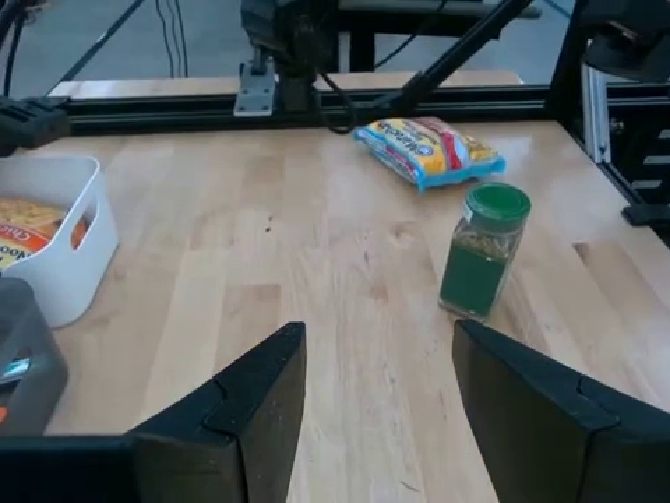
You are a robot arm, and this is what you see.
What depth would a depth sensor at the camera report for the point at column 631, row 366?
337mm

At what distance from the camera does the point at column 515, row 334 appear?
359mm

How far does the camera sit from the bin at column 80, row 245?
362mm

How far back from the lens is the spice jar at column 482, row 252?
320mm

